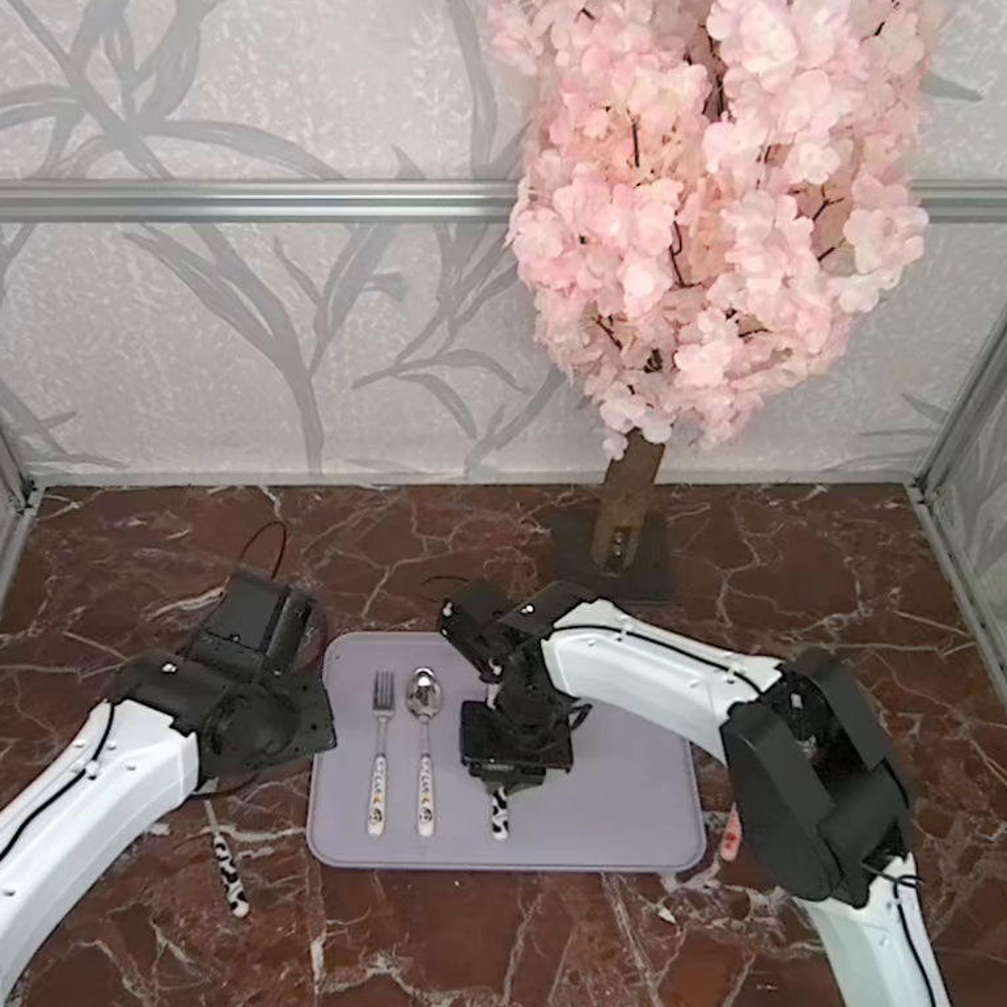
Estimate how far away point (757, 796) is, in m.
0.56
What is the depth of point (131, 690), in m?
0.58
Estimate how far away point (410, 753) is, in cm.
98.7
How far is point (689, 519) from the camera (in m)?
1.20
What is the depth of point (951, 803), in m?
0.95
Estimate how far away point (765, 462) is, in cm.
126.7
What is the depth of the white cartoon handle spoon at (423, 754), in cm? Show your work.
Edge pixels: (423, 668), (423, 840)
True span ≈ 17.7 cm
Apparent span = 840 - 668 = 172 px
Focal length ≈ 960 px
Depth = focal length * true span / apparent span = 960 * 17.7 / 172 = 98.8 cm
